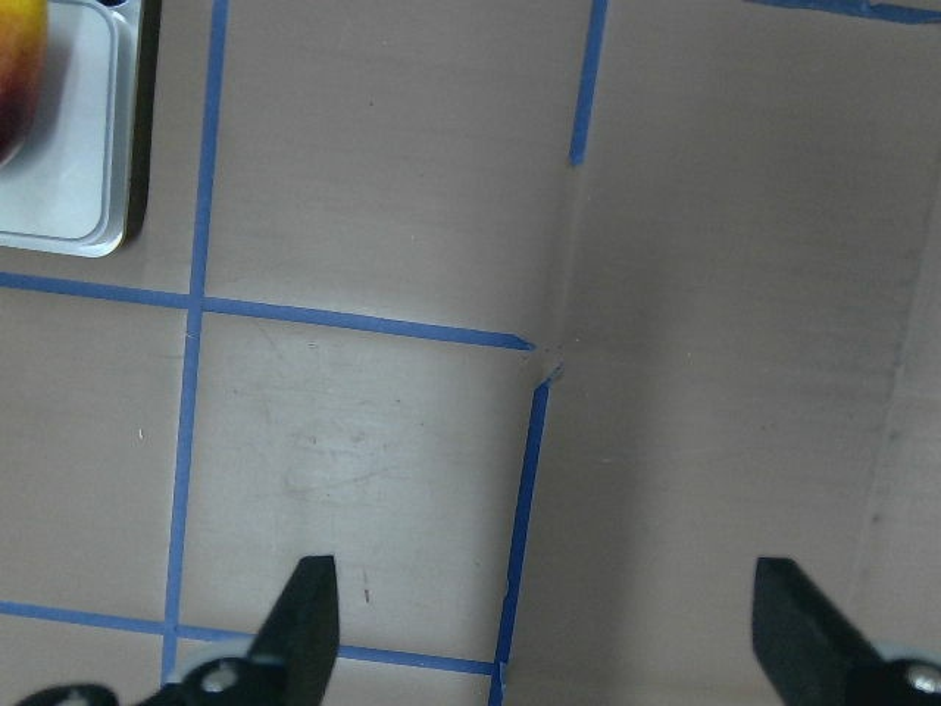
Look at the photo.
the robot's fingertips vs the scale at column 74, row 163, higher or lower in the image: lower
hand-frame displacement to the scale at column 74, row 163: left by 26.9 cm; up by 9.7 cm; forward by 28.2 cm
